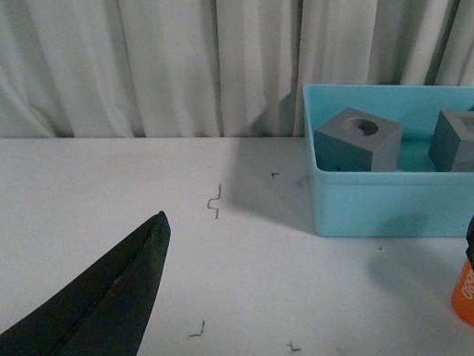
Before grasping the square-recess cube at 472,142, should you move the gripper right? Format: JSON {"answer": true}
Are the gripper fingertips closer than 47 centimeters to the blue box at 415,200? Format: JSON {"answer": true}
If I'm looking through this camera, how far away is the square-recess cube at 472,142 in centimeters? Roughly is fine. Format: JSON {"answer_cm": 47}
